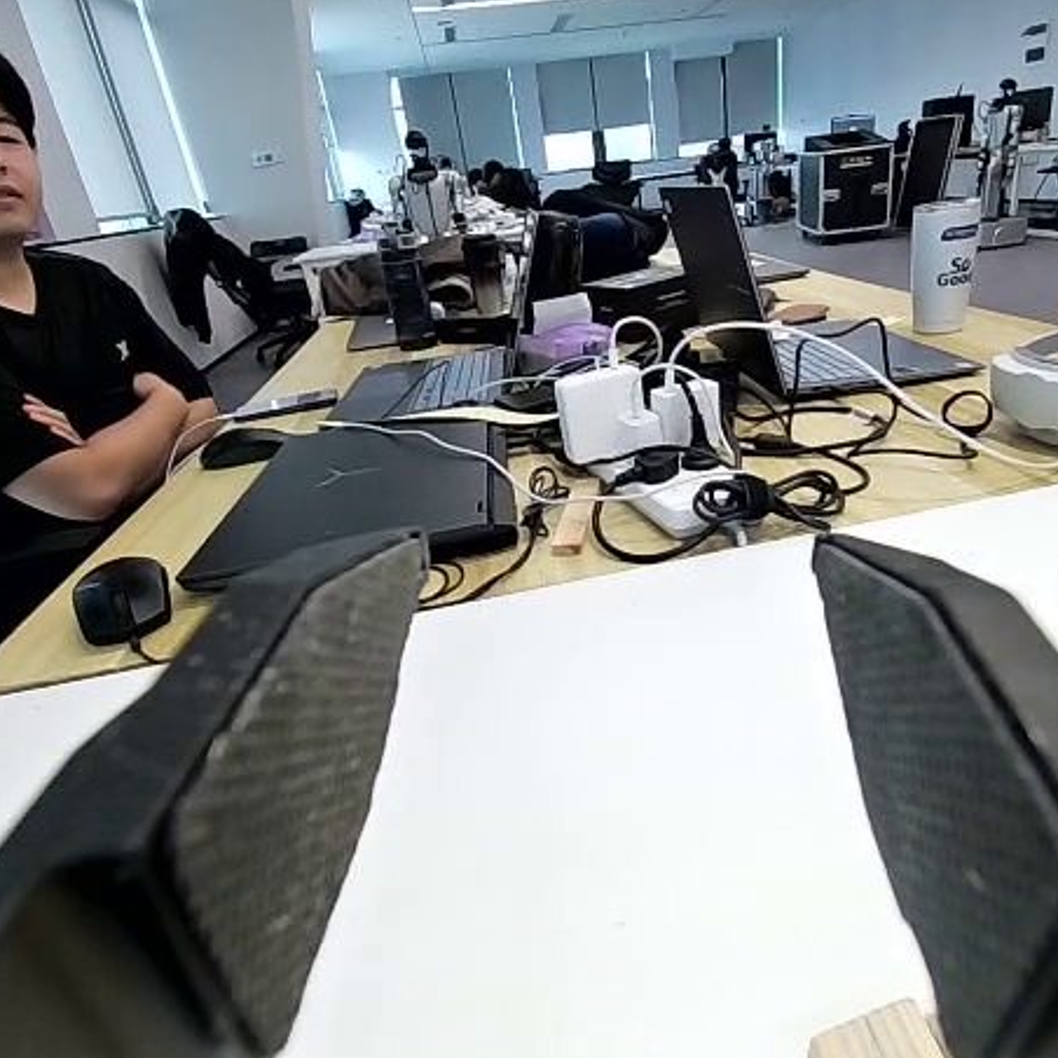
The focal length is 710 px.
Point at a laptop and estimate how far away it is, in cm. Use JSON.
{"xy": [356, 464], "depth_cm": 76.6}
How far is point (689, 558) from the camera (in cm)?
54.1
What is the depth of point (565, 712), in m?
0.395
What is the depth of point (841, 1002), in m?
0.246
